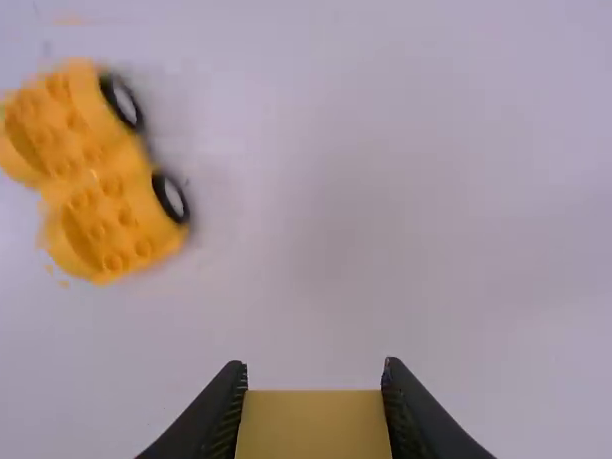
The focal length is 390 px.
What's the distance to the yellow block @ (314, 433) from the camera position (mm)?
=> Roughly 82 millimeters.
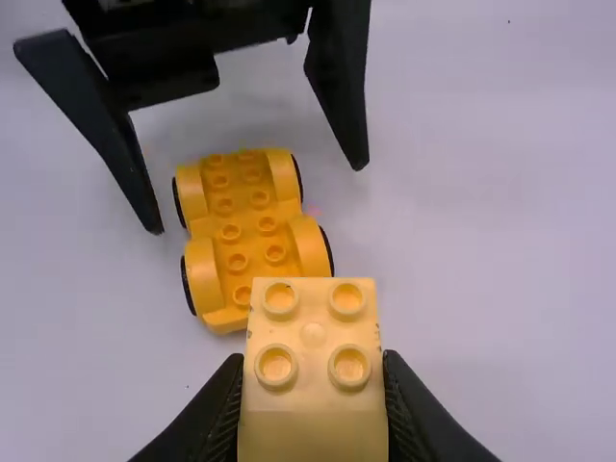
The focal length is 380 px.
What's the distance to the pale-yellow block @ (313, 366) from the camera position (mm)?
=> Roughly 84 millimeters.
